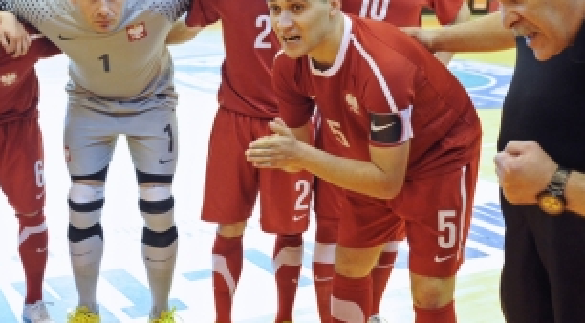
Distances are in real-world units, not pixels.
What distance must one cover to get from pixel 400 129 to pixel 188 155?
17.5ft

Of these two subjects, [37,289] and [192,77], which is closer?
[37,289]

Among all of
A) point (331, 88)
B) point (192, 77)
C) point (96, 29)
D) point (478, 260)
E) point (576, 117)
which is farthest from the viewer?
point (192, 77)

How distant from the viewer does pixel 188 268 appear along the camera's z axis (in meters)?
5.52

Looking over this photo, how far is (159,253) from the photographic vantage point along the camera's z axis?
4.47m

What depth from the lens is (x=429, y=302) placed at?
3414 mm

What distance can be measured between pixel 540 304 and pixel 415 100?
2.89 feet

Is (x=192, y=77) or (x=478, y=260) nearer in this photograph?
(x=478, y=260)

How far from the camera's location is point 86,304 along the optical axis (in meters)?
4.52

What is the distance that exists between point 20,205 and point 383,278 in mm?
2034

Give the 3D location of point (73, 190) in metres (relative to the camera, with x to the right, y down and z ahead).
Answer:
(-1.20, 0.16, 4.39)

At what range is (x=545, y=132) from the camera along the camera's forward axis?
2.81 m

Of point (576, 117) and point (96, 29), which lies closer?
point (576, 117)

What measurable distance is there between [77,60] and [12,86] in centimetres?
37

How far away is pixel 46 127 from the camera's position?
9.20 metres

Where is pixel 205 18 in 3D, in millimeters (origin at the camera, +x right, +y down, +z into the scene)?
(-463, -761, 4335)

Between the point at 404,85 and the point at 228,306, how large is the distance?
1.85 metres

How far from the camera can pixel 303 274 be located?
552cm

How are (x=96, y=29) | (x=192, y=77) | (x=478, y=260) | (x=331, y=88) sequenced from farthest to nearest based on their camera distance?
(x=192, y=77)
(x=478, y=260)
(x=96, y=29)
(x=331, y=88)

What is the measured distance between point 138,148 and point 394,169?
5.81 ft

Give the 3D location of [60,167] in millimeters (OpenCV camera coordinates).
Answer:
(-2219, 53, 7623)

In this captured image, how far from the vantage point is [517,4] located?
2309 mm

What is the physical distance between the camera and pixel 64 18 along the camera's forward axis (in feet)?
13.4
